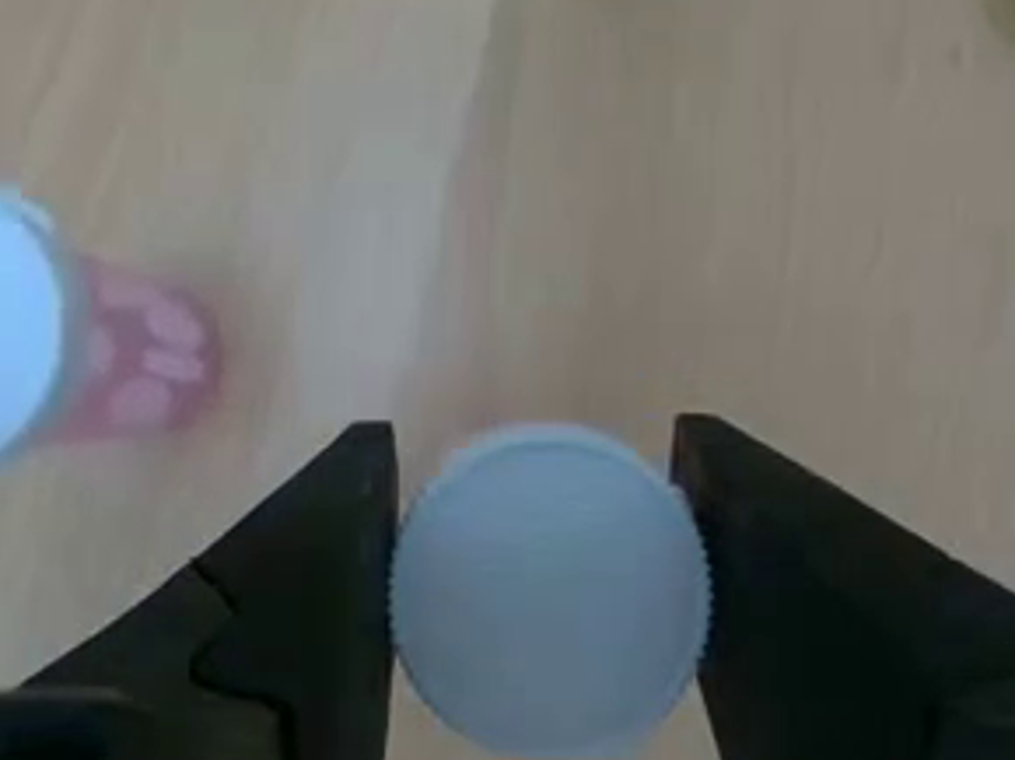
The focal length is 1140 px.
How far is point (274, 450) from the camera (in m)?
0.159
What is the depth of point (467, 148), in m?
0.162
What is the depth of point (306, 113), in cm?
16.4
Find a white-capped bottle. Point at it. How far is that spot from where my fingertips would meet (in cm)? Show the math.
Where the fingertips would meet: at (529, 476), depth ≈ 11.0 cm
White-capped bottle: at (544, 590), depth ≈ 9.2 cm
Forward = object depth - fingertip depth = 9.2 - 11.0 = -1.8 cm
Right of the fingertips ≈ 0.0 cm
Down from the fingertips ≈ 0.6 cm
Distance = √(forward² + right² + down²) = √((-1.8)² + 0.0² + 0.6²) = 1.9 cm
